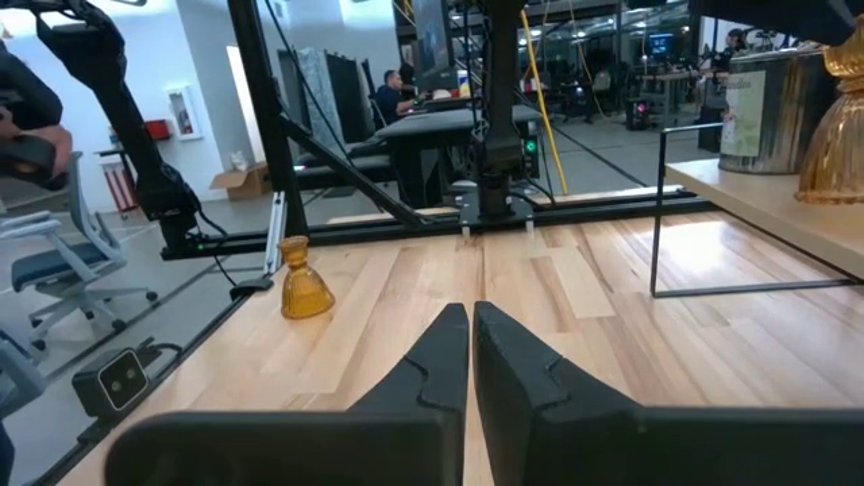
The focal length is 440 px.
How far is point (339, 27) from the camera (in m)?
4.972
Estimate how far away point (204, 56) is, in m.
4.980
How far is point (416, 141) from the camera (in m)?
1.206
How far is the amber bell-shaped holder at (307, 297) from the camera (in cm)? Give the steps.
Actual span ≈ 9.9 cm
Edge pixels: (306, 236), (308, 316)
Span in the image = sqrt((308 - 306)^2 + (316 - 236)^2) = 80 px
Depth = focal length * actual span / span in the image = 440 * 9.9 / 80 = 54.5 cm
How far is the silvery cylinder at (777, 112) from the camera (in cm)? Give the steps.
Actual span ≈ 9.3 cm
Edge pixels: (772, 173), (783, 50)
Span in the image = sqrt((783 - 772)^2 + (173 - 50)^2) = 123 px
Depth = focal length * actual span / span in the image = 440 * 9.3 / 123 = 33.3 cm
